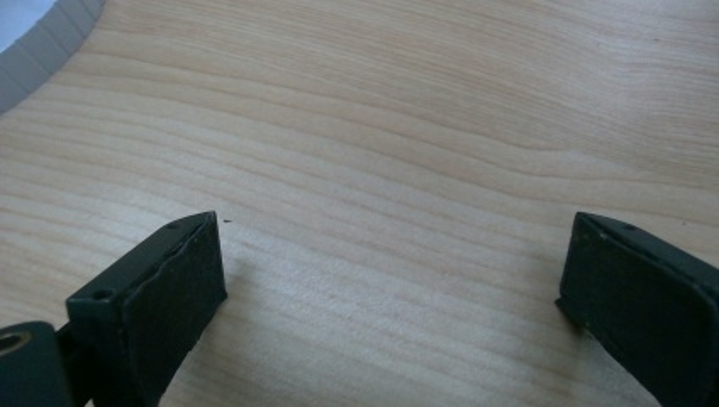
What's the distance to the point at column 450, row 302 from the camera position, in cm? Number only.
9.6
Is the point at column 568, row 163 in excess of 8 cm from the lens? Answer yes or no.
Yes.
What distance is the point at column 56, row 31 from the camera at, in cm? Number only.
13.4
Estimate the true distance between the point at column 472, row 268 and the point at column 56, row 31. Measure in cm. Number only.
16.6
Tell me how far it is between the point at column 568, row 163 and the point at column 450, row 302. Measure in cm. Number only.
6.0
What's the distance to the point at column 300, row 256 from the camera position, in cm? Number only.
10.2
